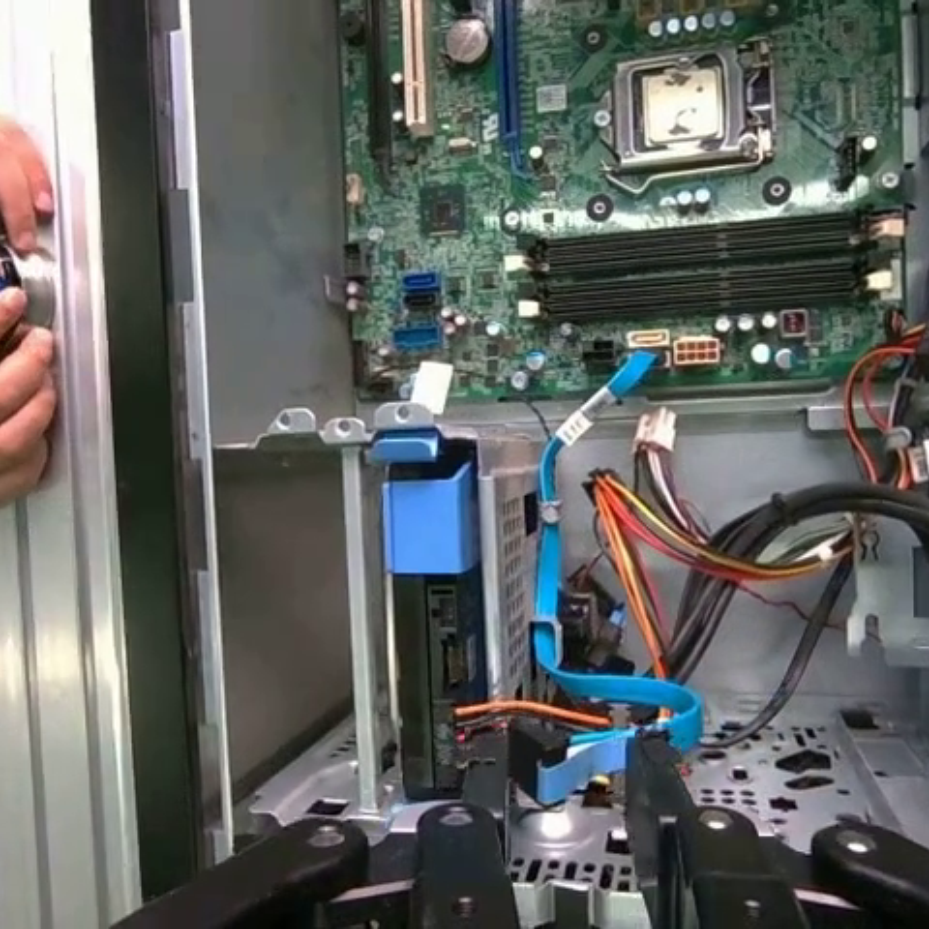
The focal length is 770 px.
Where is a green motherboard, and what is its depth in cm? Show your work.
Position in the image: (591, 179)
Edge pixels: (347, 200), (902, 200)
Size in the image = 902 - 347 = 555 px
Real size ≈ 24.5 cm
Distance = focal length * real size / size in the image = 770 * 24.5 / 555 = 34.0 cm
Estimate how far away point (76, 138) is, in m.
0.419
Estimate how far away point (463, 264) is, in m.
0.357
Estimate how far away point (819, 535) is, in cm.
31.8
